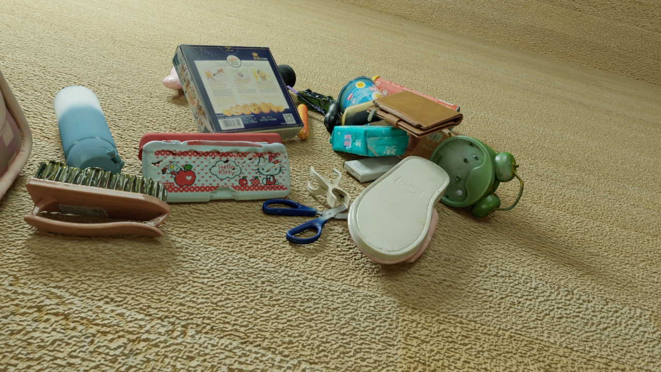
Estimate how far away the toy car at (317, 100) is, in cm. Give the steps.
Edges: (295, 93), (328, 108)
Real size across the view ≈ 8.0 cm
Apparent size = sqrt((328 - 295)^2 + (108 - 93)^2) = 36 px
Focal length ≈ 470 px
Depth = focal length * real size / apparent size = 470 * 8.0 / 36 = 104.4 cm
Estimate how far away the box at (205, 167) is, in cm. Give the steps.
Edges: (141, 168), (290, 168)
Real size across the view ≈ 21.1 cm
Apparent size = 290 - 141 = 149 px
Depth = focal length * real size / apparent size = 470 * 21.1 / 149 = 66.6 cm
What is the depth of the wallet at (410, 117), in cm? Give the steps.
Edges: (368, 108), (462, 117)
Real size across the view ≈ 16.1 cm
Apparent size = sqrt((462 - 368)^2 + (117 - 108)^2) = 94 px
Depth = focal length * real size / apparent size = 470 * 16.1 / 94 = 80.5 cm
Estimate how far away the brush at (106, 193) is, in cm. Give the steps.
Edges: (25, 186), (170, 211)
Real size across the view ≈ 16.5 cm
Apparent size = sqrt((170 - 25)^2 + (211 - 186)^2) = 147 px
Depth = focal length * real size / apparent size = 470 * 16.5 / 147 = 52.8 cm
